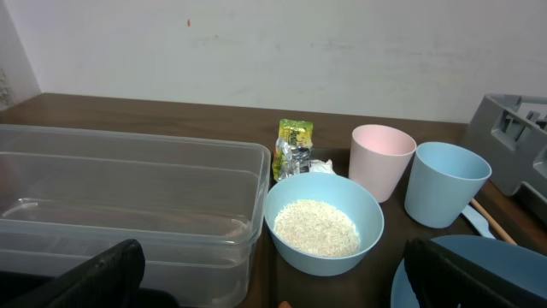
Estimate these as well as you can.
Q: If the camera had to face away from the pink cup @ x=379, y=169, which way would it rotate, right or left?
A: left
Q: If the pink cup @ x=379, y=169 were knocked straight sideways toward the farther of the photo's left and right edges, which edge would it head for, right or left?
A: left
